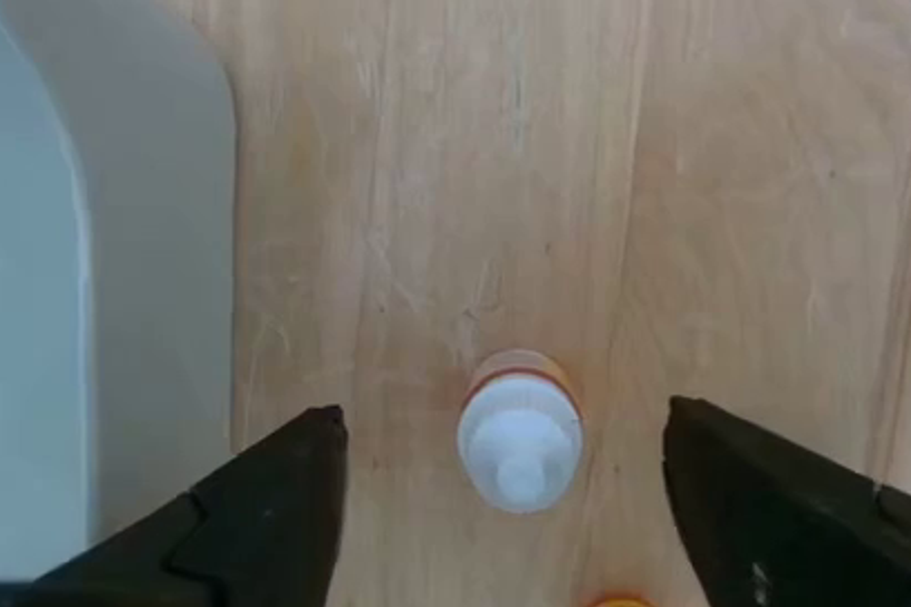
How far apart are the jaw tips and the small white bottle at pixel [519, 434]? Tell me briefly.
About 0.012 m from the small white bottle at pixel [519, 434].
